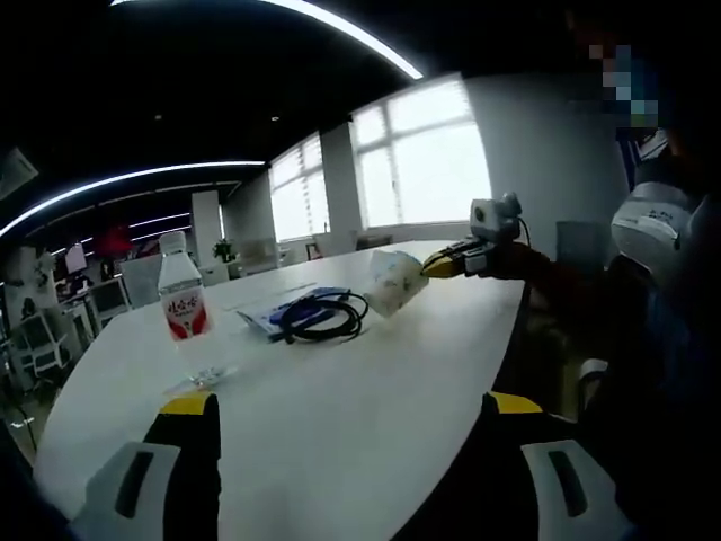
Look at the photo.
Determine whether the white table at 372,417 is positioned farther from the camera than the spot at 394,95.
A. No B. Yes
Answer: A
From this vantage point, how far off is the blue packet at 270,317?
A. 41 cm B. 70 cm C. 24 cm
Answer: A
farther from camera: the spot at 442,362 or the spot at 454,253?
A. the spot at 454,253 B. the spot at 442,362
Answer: A
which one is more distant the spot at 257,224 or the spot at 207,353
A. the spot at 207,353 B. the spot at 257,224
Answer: B
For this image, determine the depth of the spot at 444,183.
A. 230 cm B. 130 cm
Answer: A
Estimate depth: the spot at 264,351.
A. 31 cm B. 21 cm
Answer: A
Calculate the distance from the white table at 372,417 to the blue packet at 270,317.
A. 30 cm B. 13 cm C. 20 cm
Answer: A
